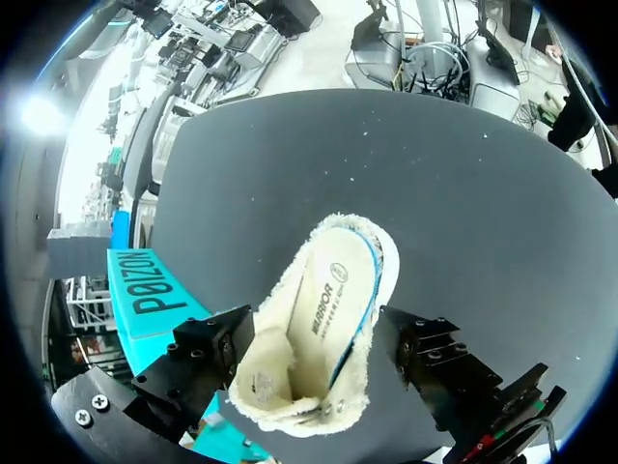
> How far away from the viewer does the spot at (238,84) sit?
Its depth is about 53.7 in.
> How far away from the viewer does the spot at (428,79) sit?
Its depth is about 23.7 in.
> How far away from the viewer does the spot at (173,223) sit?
Its depth is about 15.1 in.
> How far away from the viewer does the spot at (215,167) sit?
Its depth is about 11.9 in.
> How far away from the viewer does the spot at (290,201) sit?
Its depth is about 8.8 in.
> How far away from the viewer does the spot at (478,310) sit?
Its depth is about 5.1 in.
